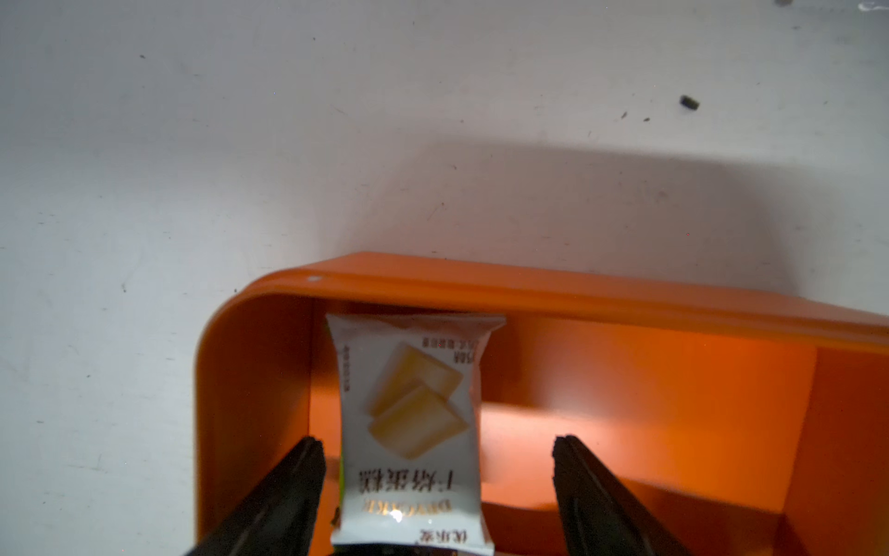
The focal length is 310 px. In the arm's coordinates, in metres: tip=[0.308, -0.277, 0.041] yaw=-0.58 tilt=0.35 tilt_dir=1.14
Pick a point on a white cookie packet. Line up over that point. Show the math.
White cookie packet: at (409, 418)
Spot straight below the gripper: (440, 448)
Error right in the image: about -0.010 m
Error up in the image: about 0.011 m
Image right, in the arm's axes = (cos(yaw), sin(yaw)) = (cos(-0.58), sin(-0.58)) = (0.836, -0.548)
Image up, in the arm's axes = (-sin(yaw), cos(yaw)) = (0.548, 0.836)
Move = error right * image right + error up * image up = -0.010 * (0.836, -0.548) + 0.011 * (0.548, 0.836) = (-0.002, 0.015) m
New position = tip + move = (0.308, -0.277) + (-0.002, 0.015) = (0.306, -0.262) m
Distance to move = sqrt((-0.002)^2 + 0.015^2) = 0.015 m
Lined up to begin with (within 0.02 m)? 0.015 < 0.02, so yes
